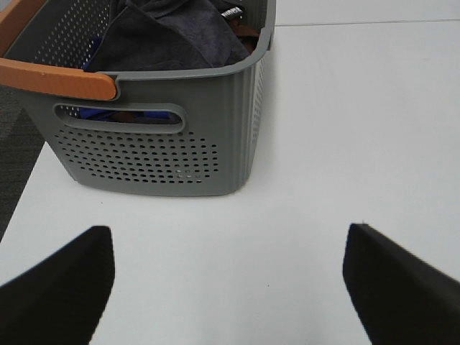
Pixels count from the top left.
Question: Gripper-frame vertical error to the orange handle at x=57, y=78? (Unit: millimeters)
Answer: up by 29

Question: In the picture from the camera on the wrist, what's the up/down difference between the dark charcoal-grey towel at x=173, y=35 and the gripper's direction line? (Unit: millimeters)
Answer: up by 56

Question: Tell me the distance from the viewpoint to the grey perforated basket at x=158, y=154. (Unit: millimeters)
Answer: 369

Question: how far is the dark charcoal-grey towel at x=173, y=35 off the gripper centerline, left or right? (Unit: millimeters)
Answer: left by 66

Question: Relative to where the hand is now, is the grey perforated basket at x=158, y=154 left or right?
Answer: left

